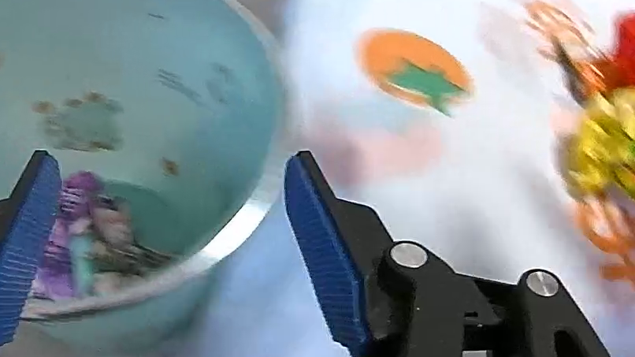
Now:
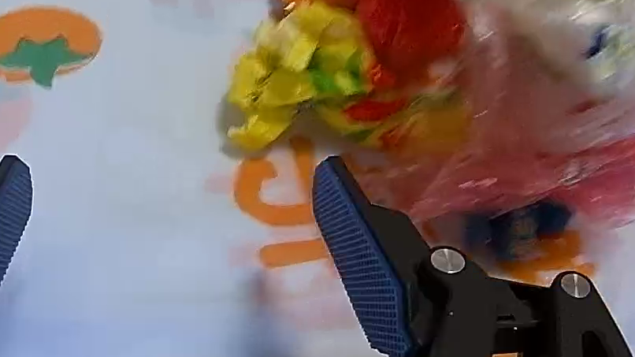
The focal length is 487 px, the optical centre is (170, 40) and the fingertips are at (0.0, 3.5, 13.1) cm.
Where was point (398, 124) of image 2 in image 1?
out of view
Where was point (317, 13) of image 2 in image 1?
out of view
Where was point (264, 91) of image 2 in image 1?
[602, 149]
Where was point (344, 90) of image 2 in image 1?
out of view
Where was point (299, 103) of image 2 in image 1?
[619, 163]
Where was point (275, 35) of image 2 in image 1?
[619, 110]
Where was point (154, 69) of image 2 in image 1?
[512, 114]
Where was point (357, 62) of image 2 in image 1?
out of view
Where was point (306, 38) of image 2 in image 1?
out of view
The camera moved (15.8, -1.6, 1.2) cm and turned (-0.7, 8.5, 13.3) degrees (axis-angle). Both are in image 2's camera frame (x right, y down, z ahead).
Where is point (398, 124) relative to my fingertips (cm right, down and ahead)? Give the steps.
In image 1: out of view, so can't triangulate
Estimated depth ≈ 17.2 cm
Right of the camera ≈ 8.8 cm
Down from the camera ≈ 3.3 cm
Offset = (right, down, depth) − fingertips = (8.8, 3.3, 17.2) − (0.0, 3.5, 13.1) = (8.8, -0.2, 4.1) cm
Between the fingers? no
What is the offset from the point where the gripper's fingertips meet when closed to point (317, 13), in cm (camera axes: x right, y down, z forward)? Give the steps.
In image 1: out of view, so can't triangulate
Estimated depth ≈ 17.8 cm
Right of the camera = (x − centre x) × depth / focal length = (317 − 170) × 17.8 / 487 = 5.4 cm
Down from the camera = (y − centre y) × depth / focal length = (13 − 40) × 17.8 / 487 = -1.0 cm
Offset = (right, down, depth) − fingertips = (5.4, -1.0, 17.8) − (0.0, 3.5, 13.1) = (5.4, -4.5, 4.7) cm
Between the fingers? no
